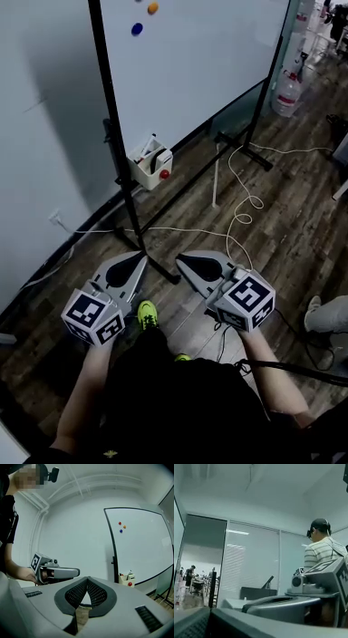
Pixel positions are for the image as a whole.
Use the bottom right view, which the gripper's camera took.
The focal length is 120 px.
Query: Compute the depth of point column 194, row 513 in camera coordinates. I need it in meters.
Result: 2.08 m
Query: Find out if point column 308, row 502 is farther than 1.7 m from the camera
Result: yes
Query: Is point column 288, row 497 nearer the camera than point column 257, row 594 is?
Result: no
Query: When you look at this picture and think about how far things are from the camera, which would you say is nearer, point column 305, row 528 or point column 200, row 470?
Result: point column 200, row 470
